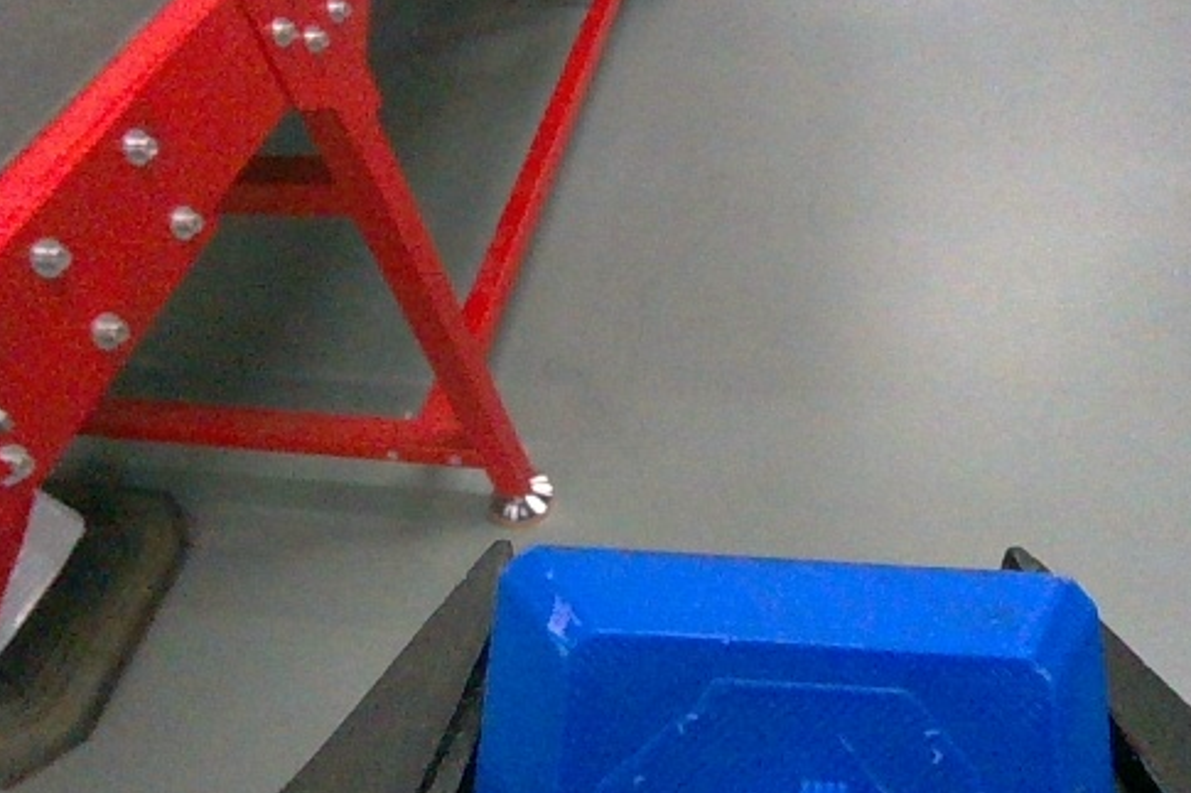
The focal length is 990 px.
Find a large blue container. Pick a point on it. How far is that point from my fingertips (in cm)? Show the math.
Where the fingertips would meet: at (765, 548), depth ≈ 10.0 cm
Large blue container: at (720, 725), depth ≈ 6.7 cm
Ahead = object depth - fingertip depth = 6.7 - 10.0 = -3.3 cm
Right of the fingertips ≈ -0.6 cm
Down from the fingertips ≈ 0.4 cm
Total distance = √(ahead² + right² + down²) = √((-3.3)² + (-0.6)² + 0.4²) = 3.4 cm
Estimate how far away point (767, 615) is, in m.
0.070
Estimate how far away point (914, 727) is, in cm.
6.5
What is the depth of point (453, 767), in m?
0.065
